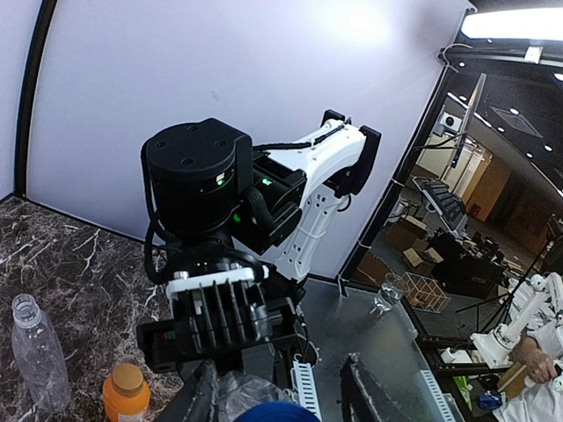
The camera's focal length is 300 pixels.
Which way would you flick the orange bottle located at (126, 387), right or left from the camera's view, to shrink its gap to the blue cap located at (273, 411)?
right
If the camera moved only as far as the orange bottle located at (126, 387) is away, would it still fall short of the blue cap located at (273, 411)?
no
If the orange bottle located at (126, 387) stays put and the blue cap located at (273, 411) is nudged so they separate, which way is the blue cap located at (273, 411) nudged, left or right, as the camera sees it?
right
